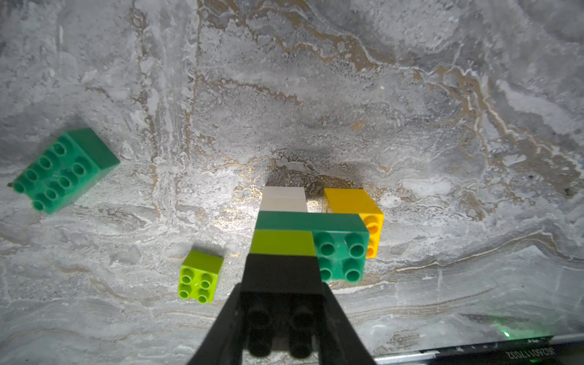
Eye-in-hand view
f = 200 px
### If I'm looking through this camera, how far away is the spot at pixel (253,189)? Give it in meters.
0.160

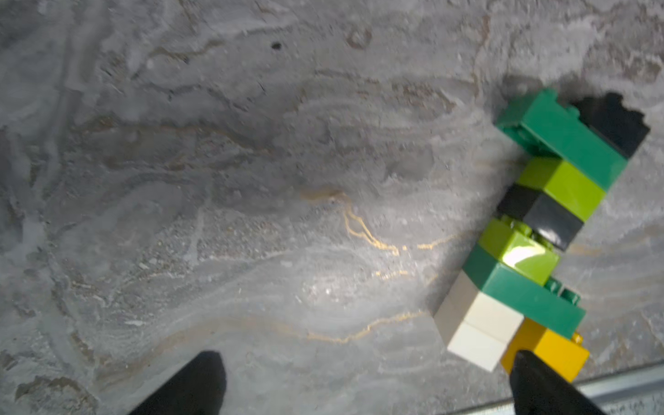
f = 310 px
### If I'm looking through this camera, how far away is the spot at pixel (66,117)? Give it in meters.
0.200

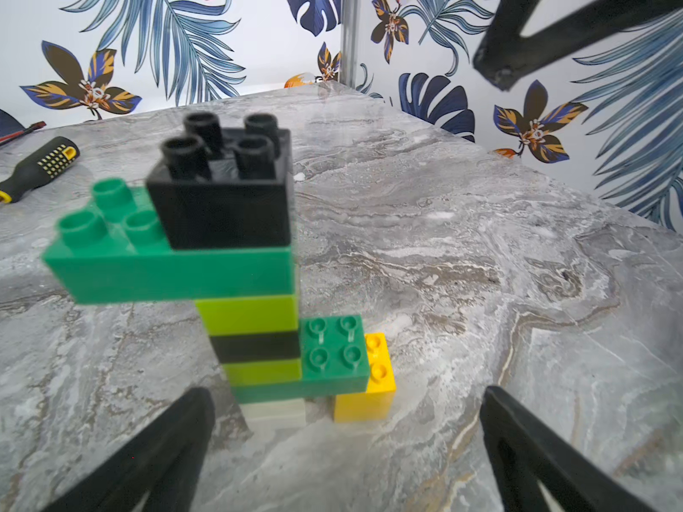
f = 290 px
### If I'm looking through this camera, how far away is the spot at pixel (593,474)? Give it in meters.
0.062

